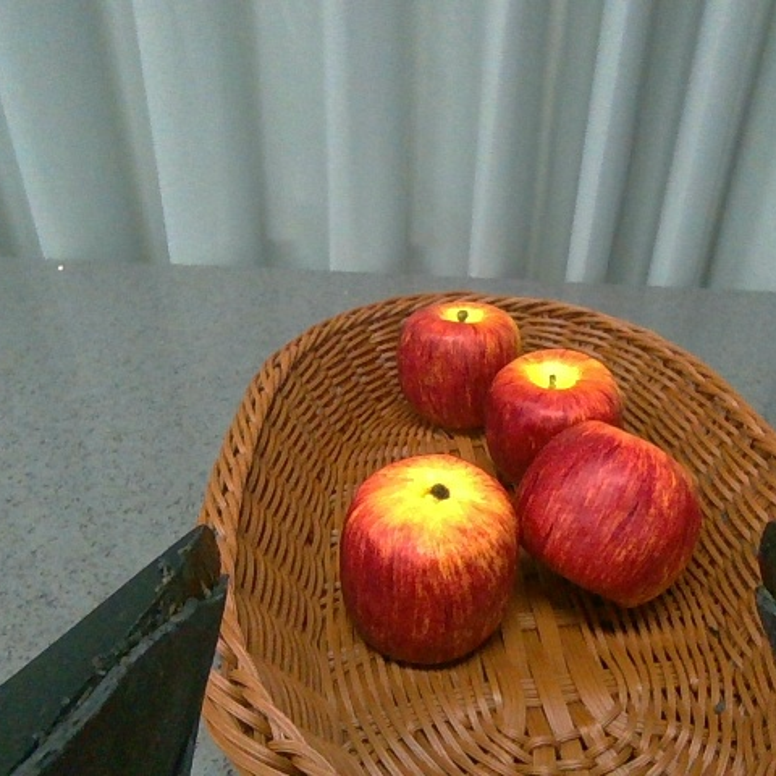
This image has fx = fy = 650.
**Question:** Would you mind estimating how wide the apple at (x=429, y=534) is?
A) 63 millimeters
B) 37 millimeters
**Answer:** A

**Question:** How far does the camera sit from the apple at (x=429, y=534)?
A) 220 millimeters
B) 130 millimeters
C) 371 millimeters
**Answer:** A

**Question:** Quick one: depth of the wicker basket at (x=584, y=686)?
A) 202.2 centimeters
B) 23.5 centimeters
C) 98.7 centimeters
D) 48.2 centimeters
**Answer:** B

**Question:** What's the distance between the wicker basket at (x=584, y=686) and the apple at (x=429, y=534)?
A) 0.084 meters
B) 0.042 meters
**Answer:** A

